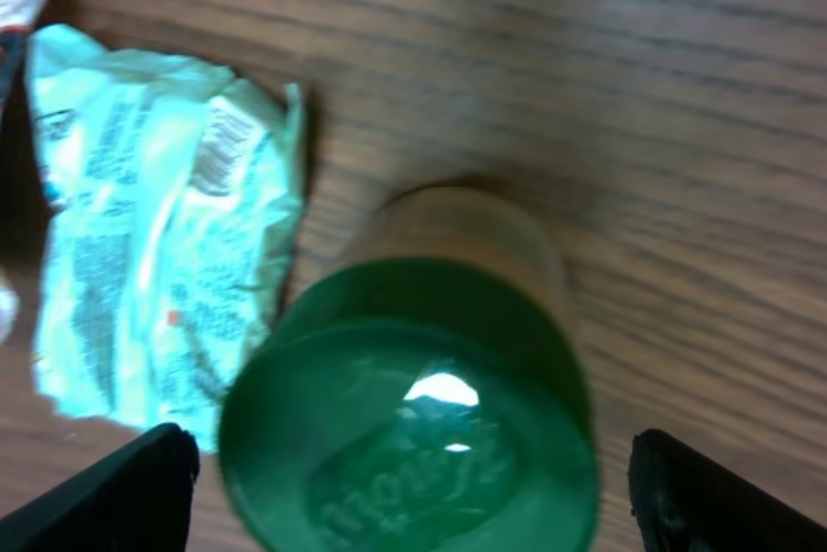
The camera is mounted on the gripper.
required gripper move to reach the upright green-lidded bottle located at [412, 412]: Left 0.1cm / up 2.2cm / back 1.5cm
the teal packet located at [161, 253] separation from fingertips: 10.0cm
